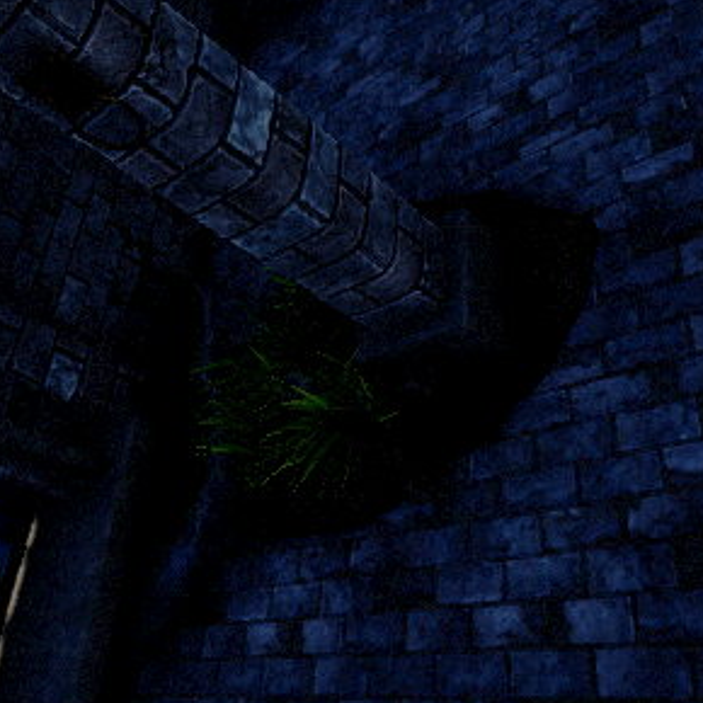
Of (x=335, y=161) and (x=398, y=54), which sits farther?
(x=398, y=54)

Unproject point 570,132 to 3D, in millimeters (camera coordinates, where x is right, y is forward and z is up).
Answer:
(1217, 4301, 1239)

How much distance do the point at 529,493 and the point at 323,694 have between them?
1442mm

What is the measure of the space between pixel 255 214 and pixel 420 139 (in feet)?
7.89

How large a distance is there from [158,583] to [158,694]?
646mm

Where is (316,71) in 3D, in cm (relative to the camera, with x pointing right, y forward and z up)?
(-31, 661, 246)

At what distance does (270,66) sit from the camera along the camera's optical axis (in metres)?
7.29

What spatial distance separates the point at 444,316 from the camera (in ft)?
12.1

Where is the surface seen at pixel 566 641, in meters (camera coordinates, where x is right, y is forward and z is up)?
(0.85, 3.22, -1.14)

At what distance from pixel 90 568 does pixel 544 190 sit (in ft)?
11.2

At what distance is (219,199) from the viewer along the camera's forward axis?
3073mm

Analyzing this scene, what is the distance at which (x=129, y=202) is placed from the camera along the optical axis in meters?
6.00

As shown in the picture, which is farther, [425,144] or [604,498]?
[425,144]

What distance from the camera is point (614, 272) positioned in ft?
12.3

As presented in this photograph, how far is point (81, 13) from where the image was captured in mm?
2442

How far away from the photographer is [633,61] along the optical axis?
4.19 metres

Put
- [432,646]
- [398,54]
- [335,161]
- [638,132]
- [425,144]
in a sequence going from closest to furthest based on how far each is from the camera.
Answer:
[335,161] → [432,646] → [638,132] → [425,144] → [398,54]

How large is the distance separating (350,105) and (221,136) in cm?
341

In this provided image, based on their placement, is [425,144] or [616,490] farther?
[425,144]

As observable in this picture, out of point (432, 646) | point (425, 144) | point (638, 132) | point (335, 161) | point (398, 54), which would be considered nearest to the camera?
point (335, 161)

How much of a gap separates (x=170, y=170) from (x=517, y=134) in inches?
95.6

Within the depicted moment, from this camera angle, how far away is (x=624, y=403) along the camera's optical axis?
3448 millimetres

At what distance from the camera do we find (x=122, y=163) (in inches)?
115
